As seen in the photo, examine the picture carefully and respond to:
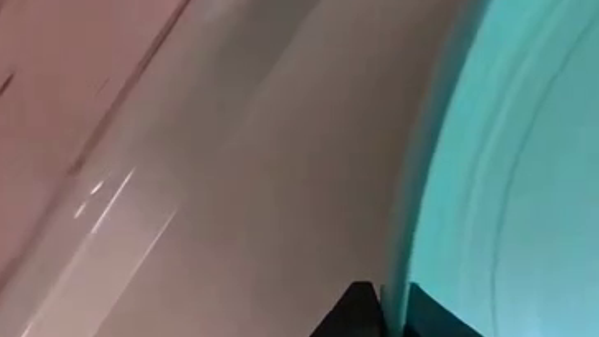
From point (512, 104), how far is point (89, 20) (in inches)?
3.98

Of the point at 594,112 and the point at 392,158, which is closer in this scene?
the point at 594,112

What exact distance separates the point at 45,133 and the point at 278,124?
0.058m

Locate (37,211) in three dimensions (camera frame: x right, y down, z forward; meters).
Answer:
(-0.066, 0.011, 0.139)

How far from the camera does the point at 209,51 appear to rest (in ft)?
0.432

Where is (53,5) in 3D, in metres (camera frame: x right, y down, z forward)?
(-0.058, -0.038, 0.134)

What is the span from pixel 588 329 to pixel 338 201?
0.075 m

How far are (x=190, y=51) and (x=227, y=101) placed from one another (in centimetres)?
1.4

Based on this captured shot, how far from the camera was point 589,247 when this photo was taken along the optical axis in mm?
130

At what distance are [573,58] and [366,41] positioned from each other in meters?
0.050

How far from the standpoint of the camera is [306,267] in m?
0.146

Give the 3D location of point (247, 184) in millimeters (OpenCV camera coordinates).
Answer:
(-13, 5, 142)

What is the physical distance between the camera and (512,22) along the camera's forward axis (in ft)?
0.359

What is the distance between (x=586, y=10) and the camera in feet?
0.377

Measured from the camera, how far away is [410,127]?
0.476 ft

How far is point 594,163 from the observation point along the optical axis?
4.94 inches

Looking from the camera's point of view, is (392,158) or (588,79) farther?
(392,158)

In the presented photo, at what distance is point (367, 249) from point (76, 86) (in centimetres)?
8.6

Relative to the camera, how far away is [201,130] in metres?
0.135

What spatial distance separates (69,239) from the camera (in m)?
0.128
